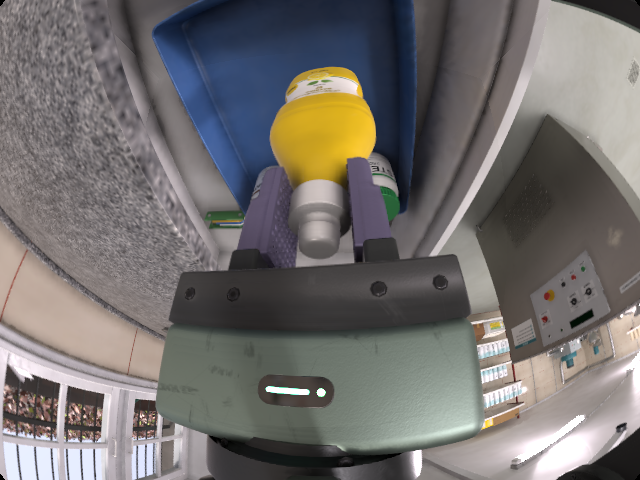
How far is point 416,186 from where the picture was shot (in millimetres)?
405

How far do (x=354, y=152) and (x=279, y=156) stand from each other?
0.154ft

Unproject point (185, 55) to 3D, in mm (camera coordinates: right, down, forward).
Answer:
(-191, -262, 228)

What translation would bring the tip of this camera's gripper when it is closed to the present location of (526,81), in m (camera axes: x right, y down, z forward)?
(0.197, -0.124, 0.001)

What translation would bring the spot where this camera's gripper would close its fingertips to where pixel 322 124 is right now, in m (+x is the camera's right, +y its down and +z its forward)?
(0.001, -0.042, 0.005)

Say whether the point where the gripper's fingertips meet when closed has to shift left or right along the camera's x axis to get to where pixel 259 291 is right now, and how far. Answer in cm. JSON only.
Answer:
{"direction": "left", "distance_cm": 1.8}

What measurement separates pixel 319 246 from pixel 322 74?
0.612 ft

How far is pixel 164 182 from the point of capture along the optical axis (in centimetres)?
22.9

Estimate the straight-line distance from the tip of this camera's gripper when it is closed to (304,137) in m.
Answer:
0.034

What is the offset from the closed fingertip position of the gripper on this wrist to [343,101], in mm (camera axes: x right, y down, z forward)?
(16, -66, 15)

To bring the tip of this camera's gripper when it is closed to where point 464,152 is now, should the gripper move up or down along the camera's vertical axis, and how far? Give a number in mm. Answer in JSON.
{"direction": "up", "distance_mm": 82}

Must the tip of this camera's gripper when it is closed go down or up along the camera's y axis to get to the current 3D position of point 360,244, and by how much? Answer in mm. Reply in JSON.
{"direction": "down", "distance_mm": 29}

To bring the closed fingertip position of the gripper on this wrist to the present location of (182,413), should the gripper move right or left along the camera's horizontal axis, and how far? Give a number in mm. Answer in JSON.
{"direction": "left", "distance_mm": 39}

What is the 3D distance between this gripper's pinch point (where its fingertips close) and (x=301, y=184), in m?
0.019

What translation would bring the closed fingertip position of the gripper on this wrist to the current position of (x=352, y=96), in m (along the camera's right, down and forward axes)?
(0.023, -0.078, 0.024)

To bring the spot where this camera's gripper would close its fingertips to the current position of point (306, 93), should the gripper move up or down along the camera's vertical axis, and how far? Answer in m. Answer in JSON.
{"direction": "up", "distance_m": 0.090}

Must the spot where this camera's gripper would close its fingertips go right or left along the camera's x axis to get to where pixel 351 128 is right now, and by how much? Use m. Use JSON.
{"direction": "right", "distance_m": 0.018}

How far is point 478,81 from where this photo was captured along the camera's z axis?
0.182 meters

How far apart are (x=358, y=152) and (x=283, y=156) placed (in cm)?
4.4

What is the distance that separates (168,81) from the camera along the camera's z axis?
0.276 m
